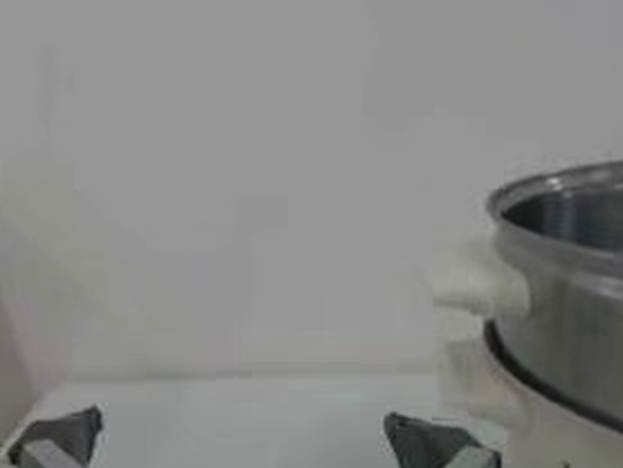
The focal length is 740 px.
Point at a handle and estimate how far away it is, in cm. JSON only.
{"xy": [477, 284], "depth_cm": 34.4}
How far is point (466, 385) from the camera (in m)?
0.379
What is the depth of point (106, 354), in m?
0.757
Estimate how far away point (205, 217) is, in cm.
71.2
